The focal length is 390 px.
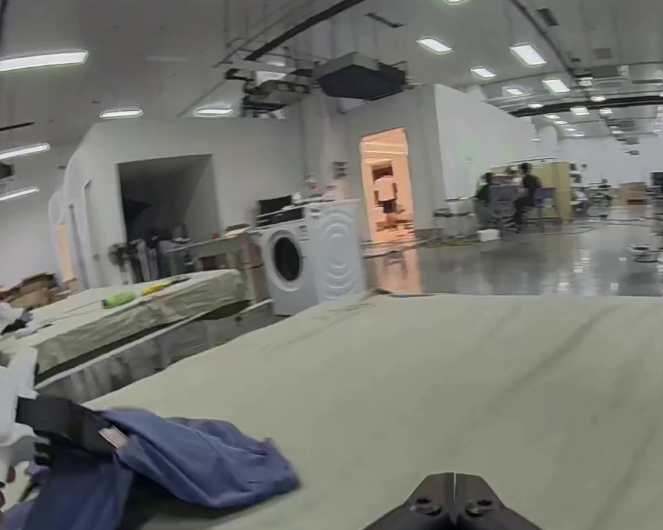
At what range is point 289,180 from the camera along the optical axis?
27.454ft

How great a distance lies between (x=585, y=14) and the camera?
5956 millimetres

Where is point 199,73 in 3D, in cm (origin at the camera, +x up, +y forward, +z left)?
(397.3, 763.2, 298.1)

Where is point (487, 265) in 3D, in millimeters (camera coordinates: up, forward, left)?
(14, 4228, -1754)

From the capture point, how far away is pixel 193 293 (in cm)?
173.0

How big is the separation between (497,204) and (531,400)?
6607mm

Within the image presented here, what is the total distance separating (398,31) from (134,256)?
642.9 centimetres

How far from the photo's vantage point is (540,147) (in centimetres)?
701.2

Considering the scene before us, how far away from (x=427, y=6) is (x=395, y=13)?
0.677 meters

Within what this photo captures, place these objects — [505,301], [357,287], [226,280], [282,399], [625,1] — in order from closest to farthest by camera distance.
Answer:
1. [282,399]
2. [505,301]
3. [226,280]
4. [357,287]
5. [625,1]

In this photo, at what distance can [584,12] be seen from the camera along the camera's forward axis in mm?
5918

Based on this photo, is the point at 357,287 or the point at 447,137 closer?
the point at 357,287

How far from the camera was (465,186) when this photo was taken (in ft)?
23.913

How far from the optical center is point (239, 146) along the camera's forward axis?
25.353 ft

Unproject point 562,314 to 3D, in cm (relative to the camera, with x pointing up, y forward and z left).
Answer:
(-10.1, 73.6, -49.2)

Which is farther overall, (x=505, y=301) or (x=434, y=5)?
(x=434, y=5)

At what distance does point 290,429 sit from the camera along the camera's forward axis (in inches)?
20.01

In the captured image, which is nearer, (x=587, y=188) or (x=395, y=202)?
(x=587, y=188)

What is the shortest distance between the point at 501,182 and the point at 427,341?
256.06 inches

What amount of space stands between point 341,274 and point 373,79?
5.412m

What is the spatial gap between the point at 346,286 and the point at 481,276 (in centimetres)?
145.0

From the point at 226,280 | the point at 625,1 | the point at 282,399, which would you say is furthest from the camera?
the point at 625,1

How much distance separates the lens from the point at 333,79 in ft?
22.754
